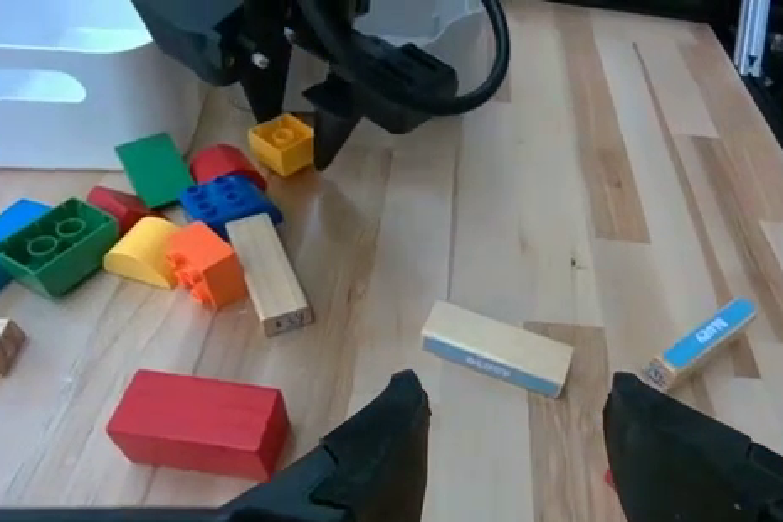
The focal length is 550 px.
> Name the horizontal side of the red block at (202,425), as seen in the picture, where the gripper is.
right
> If the white plastic tub at (52,84) were slid to the orange brick at (202,259), which way would it move in the image, down or up?
down
> Could you check whether the gripper is right or left of the orange brick at (202,259) in this image?
right
> What lateral direction in this image must the white plastic tub at (52,84) travel to become aligned with the gripper?
right
> Down or up in the picture: which way must the white plastic tub at (52,84) go to end up at the red block at (202,425)?
down
> Does the gripper overshoot the white plastic tub at (52,84) with its fingertips when it advances 10 centimeters in its pointing direction? (yes/no)
No.
> Would the fingertips overshoot the level of the red block at (202,425) were the gripper moved 20 centimeters forward along its axis? (yes/no)
Yes.
